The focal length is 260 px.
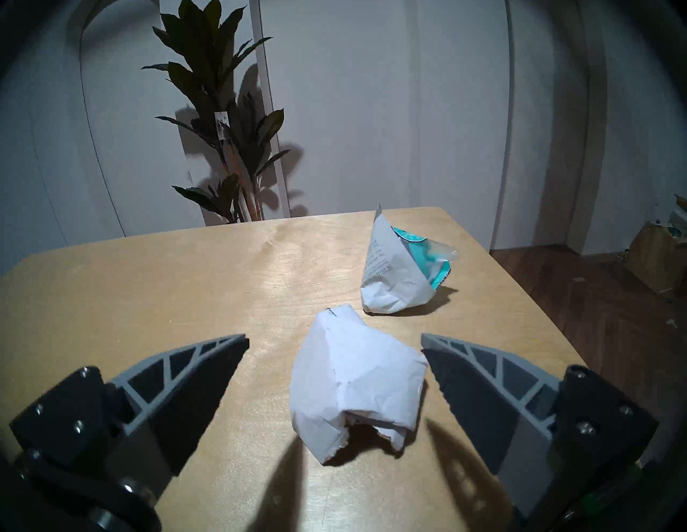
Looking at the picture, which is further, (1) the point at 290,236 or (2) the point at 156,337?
(1) the point at 290,236

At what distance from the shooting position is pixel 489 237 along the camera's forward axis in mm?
1600

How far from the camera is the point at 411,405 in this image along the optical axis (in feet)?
0.465

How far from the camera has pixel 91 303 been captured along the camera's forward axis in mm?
327

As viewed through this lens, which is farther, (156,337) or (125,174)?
(125,174)

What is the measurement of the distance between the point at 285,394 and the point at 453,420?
0.122 m

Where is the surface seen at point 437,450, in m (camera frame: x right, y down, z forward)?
(0.062, 0.115, 0.147)

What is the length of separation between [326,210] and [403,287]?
4.988ft

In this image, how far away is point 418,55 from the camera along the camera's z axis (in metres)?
1.201

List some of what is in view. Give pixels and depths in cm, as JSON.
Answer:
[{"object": "crumpled paper wad", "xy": [358, 382], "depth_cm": 13.6}]

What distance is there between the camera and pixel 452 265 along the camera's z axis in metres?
0.324

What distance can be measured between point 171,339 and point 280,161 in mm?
1455

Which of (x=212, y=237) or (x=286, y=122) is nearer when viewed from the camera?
(x=212, y=237)

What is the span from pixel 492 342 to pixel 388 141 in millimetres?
1526

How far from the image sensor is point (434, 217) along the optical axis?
46.6 cm

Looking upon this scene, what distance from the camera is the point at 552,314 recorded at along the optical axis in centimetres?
119.9

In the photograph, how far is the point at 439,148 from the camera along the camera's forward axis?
1.351 m

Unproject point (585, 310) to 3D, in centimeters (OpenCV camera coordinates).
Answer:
(132.3, 24.5, 117.5)
